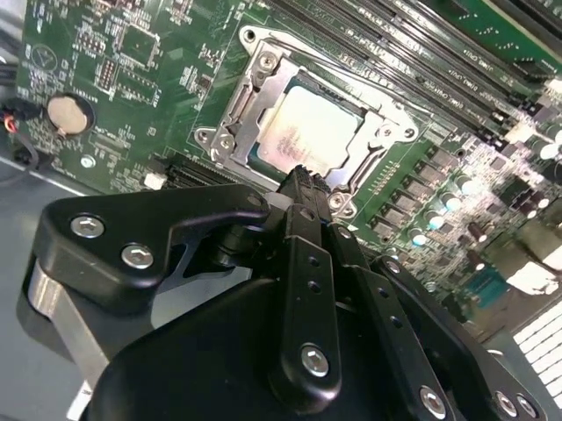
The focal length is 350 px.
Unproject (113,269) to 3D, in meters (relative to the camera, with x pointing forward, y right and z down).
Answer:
(0.064, -0.031, 0.011)

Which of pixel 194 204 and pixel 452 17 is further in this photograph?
pixel 452 17

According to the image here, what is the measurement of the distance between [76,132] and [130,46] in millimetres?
55

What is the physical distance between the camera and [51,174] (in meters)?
0.199

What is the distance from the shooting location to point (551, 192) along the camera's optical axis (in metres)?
0.191

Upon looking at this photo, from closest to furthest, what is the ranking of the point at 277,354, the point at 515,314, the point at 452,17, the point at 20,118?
the point at 277,354 → the point at 452,17 → the point at 20,118 → the point at 515,314

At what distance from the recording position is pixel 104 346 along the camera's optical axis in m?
0.061

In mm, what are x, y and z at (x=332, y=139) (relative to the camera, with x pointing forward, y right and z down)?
(178, 27, -36)

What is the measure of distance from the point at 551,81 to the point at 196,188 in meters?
0.166

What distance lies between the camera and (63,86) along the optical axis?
0.580ft

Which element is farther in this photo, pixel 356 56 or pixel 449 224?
pixel 449 224

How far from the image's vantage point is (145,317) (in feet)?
0.230

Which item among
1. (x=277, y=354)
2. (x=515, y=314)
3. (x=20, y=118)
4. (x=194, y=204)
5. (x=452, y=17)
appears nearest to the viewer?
(x=277, y=354)

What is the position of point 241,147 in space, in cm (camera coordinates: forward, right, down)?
(18.3, -2.0, -3.2)

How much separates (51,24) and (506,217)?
26.4 cm

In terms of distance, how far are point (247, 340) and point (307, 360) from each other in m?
0.013

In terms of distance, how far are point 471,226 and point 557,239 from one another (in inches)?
1.62

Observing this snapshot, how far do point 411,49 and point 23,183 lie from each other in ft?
0.689

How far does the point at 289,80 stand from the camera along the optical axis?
16.4 centimetres

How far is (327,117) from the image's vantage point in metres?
0.172

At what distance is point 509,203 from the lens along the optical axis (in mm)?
191

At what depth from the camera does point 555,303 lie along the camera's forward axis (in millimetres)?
191

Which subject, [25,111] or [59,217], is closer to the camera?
[59,217]
